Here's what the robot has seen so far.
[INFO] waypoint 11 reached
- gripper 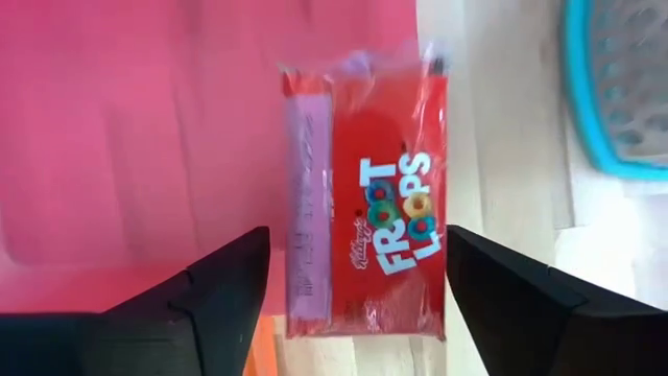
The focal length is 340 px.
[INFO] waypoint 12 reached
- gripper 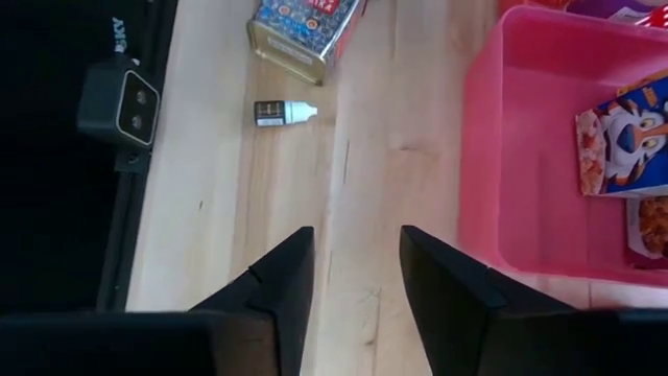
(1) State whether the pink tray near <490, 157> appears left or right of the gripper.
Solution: right
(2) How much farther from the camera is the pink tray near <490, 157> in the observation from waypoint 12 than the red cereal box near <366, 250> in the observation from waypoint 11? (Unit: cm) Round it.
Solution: 14 cm
